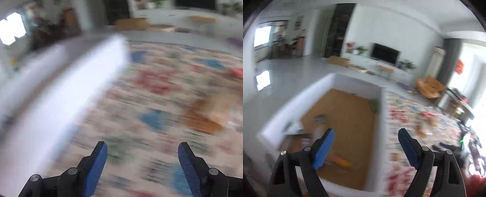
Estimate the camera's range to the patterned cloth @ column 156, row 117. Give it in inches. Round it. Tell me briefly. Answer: Roughly 10 inches from the viewpoint.
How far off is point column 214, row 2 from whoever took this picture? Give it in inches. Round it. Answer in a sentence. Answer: The depth is 66 inches.
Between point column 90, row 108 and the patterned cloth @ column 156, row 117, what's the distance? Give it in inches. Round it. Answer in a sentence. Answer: That's roughly 6 inches.
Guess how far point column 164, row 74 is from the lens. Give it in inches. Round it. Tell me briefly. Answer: Roughly 14 inches from the viewpoint.
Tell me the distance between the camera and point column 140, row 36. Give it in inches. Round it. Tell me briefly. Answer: Close to 90 inches.
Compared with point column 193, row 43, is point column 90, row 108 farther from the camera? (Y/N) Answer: N
